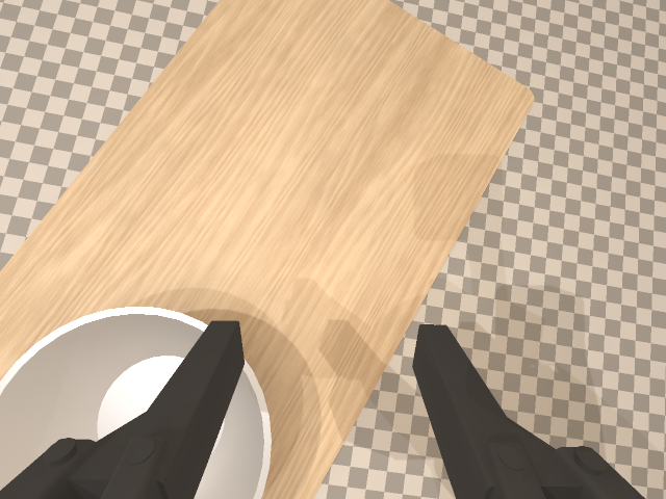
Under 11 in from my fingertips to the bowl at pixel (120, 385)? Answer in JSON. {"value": true}
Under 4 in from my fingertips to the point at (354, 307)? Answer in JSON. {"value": true}
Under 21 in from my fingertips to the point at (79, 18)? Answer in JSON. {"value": true}
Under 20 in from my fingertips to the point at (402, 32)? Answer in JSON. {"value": true}
